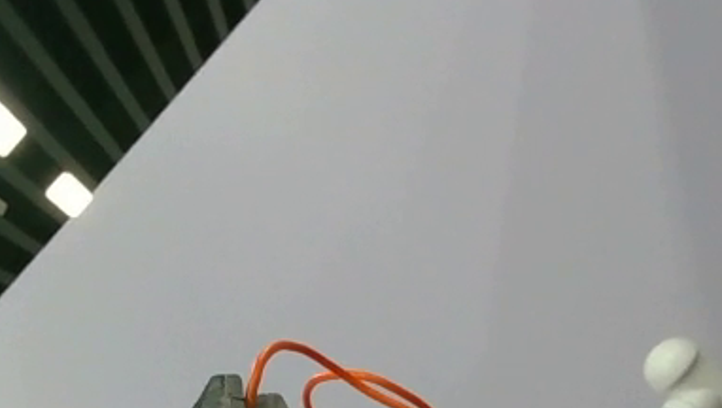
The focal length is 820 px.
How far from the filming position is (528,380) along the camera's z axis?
21.84 inches

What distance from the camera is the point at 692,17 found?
62.9 cm

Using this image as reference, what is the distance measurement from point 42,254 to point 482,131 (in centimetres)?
33.3

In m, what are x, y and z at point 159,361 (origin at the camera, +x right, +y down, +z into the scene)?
(-0.143, 0.111, 0.558)

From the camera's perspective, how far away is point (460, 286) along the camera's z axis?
22.62 inches

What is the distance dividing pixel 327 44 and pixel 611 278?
0.863ft

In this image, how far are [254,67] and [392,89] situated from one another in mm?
104

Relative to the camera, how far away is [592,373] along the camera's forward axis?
1.824 ft

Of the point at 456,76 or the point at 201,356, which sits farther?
the point at 456,76

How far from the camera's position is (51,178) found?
2.622 metres

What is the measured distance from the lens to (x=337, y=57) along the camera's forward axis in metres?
0.624

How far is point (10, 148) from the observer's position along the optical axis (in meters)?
2.309

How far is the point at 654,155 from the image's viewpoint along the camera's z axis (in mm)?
600

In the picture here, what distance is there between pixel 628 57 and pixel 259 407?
551 mm

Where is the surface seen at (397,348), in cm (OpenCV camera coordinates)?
(2.4, 10.0, 56.1)

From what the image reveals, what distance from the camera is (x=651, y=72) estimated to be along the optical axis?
2.027 feet

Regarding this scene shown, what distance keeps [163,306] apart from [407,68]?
248 mm

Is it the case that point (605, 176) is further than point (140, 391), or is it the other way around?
point (605, 176)

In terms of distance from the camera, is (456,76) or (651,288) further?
(456,76)

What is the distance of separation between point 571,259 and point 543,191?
2.03 inches

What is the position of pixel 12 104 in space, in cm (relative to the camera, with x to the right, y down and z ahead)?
(-97.0, -27.8, 220.8)
